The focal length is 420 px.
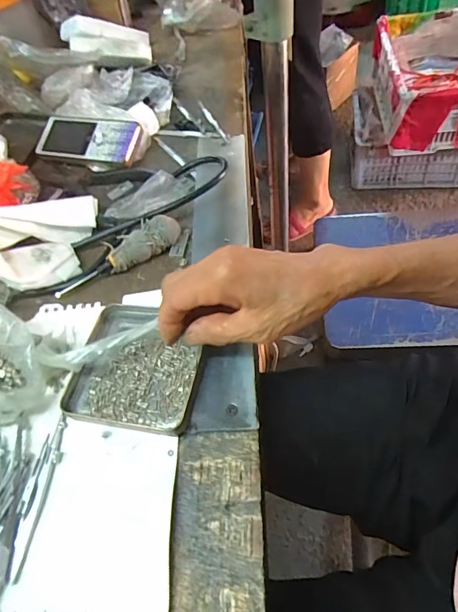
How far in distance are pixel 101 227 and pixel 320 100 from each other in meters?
0.807

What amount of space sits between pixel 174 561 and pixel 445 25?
1.647m

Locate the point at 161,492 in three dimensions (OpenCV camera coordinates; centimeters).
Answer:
(-4.3, 11.9, 26.9)

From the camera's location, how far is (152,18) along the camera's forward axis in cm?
75.3

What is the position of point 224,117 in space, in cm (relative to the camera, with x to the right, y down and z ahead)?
(-0.6, -23.4, 52.4)

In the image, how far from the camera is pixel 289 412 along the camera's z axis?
35.0 cm

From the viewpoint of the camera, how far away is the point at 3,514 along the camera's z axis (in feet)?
0.853

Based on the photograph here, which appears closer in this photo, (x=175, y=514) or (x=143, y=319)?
(x=175, y=514)

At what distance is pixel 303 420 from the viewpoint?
349 mm

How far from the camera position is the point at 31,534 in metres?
0.265

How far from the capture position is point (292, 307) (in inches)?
9.86

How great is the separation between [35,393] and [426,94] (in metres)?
1.112

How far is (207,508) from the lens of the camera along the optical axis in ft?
0.855

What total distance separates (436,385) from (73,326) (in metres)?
0.308

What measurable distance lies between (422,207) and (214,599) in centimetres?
130.9

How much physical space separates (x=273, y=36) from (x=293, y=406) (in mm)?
524

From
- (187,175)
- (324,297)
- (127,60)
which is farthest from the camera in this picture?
(127,60)

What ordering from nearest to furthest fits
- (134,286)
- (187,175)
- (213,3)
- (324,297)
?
(324,297) → (134,286) → (187,175) → (213,3)

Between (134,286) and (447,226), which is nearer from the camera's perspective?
(134,286)

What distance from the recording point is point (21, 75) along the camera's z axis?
611 millimetres

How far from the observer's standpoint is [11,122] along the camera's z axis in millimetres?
575

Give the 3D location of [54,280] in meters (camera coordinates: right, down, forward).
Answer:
(-0.156, -0.023, 0.378)

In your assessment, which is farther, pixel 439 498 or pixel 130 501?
pixel 439 498
